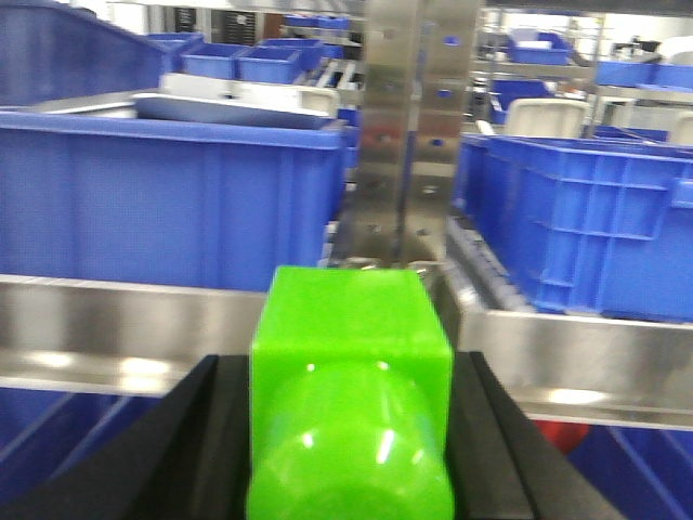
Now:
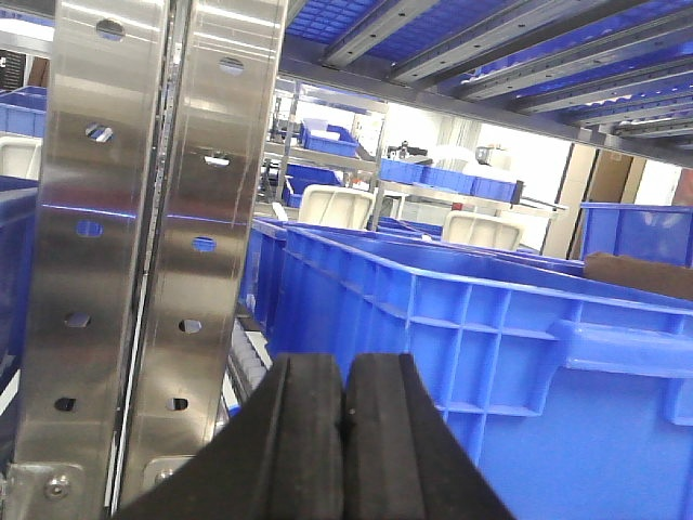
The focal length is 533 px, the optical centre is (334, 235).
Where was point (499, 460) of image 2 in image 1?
[625, 267]
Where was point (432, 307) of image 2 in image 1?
[576, 171]
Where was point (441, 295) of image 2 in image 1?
[582, 164]
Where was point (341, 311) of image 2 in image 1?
[524, 186]
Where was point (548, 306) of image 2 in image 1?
[662, 168]
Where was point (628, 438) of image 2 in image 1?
out of view
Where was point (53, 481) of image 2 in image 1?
[367, 267]
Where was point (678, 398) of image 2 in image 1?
out of view
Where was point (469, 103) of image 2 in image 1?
[676, 2]
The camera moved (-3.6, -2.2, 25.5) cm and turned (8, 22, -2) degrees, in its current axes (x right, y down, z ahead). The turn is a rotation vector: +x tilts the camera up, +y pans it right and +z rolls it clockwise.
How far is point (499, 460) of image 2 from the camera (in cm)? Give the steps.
In image 1: (625, 267)
Lens distortion: small
Corrected for the turn = (625, 267) rotated by (-8, -22, 2) degrees = (396, 341)
Parallax in y = 341 - 460 = -119 px
Pixels from centre = 341 - 235 = 106 px
Depth = (focal length * move down - pixels from centre * move ahead) / parallax = (533 * (-2.2) - 106 * 25.5) / (-119) = (-1172.6 - 2703) / (-119) = -3875.6 / (-119) = 32.6 cm
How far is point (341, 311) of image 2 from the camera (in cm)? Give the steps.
In image 1: (524, 186)
Lens distortion: small
Corrected for the turn = (524, 186) rotated by (-8, -22, 2) degrees = (312, 265)
Parallax in y = 265 - 311 = -46 px
Pixels from centre = 265 - 235 = 30 px
Depth = (focal length * move down - pixels from centre * move ahead) / parallax = (533 * (-2.2) - 30 * 25.5) / (-46) = (-1172.6 - 765) / (-46) = -1937.6 / (-46) = 42.1 cm
